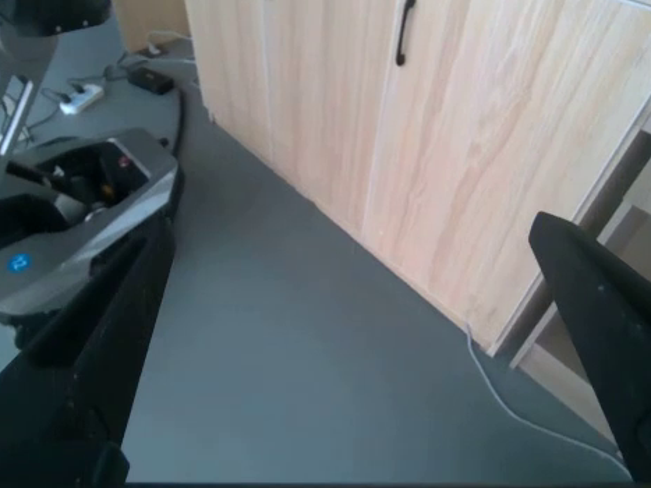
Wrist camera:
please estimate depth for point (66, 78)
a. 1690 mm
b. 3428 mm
a. 1690 mm
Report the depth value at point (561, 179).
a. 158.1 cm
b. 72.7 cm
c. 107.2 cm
b. 72.7 cm
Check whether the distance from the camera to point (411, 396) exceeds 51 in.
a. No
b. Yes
a. No
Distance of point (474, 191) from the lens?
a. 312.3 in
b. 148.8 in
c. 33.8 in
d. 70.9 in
c. 33.8 in
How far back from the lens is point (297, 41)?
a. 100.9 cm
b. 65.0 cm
a. 100.9 cm
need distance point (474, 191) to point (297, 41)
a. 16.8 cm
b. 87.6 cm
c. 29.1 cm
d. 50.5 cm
d. 50.5 cm
